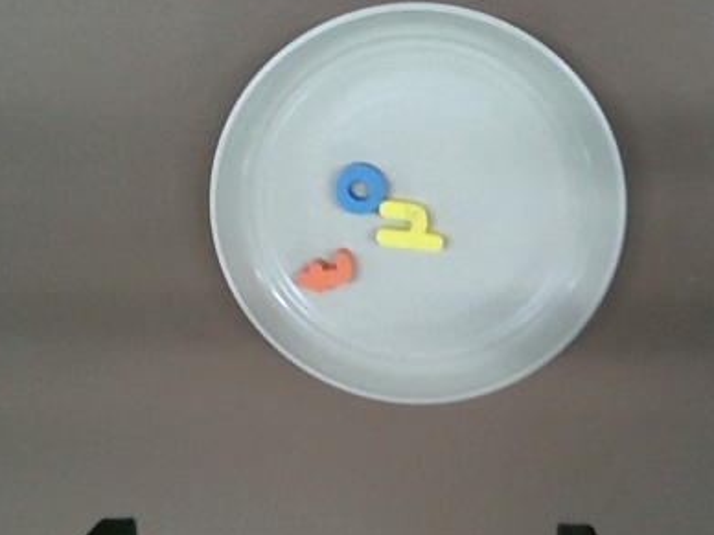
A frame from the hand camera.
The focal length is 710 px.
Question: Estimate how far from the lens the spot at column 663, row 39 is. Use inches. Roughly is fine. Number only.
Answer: 13

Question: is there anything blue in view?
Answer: yes, there's a small blue ring-shaped piece.

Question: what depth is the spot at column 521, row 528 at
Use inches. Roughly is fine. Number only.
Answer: 17

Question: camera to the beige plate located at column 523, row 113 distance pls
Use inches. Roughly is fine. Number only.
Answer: 13

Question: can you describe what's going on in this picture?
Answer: a pale round plate sits on a plain brownish surface, seen from above. on it are three small colourful pieces: a blue ring, a yellow one shaped like the letter h, and an orange curvy one. two dark gripper tips poke in at the bottom edge.

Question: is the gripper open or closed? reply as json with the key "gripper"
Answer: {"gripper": "open"}

